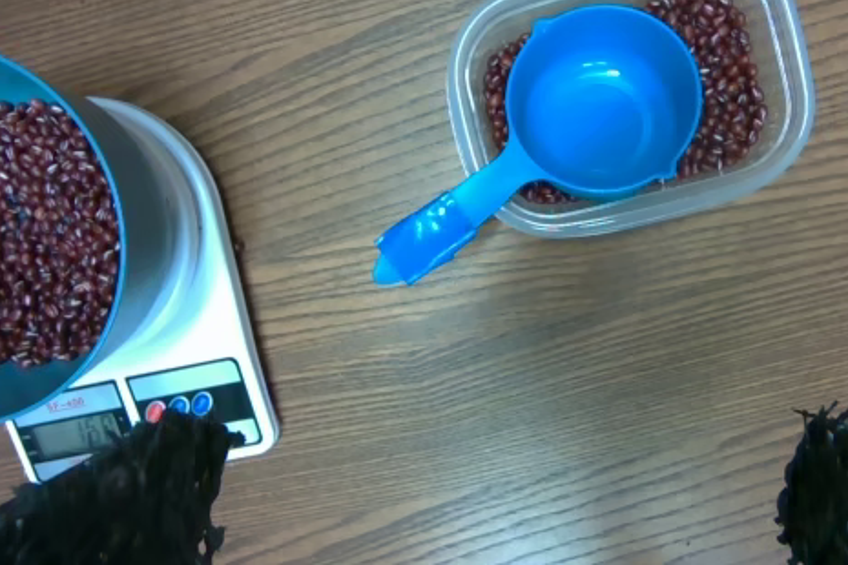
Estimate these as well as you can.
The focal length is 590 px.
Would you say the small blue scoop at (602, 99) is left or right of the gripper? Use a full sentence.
Relative to my fingers, the small blue scoop at (602, 99) is on my right.
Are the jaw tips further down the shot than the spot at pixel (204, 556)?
Nope.
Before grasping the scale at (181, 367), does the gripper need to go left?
Yep
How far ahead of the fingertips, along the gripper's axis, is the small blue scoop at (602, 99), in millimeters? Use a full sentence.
Along the tool axis, the small blue scoop at (602, 99) sits beyond the tool tip by 238 millimeters.
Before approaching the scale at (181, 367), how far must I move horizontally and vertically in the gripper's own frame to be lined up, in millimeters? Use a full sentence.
Aligning the claw with the scale at (181, 367) in the gripper's own frame takes 189 millimeters left and 137 millimeters down.
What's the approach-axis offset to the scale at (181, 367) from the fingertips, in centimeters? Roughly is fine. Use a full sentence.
Only counting the approach direction, the scale at (181, 367) is forward of the fingertip plane by 20 centimeters.
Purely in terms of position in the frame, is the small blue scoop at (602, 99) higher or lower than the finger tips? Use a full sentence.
The small blue scoop at (602, 99) is higher in the frame.
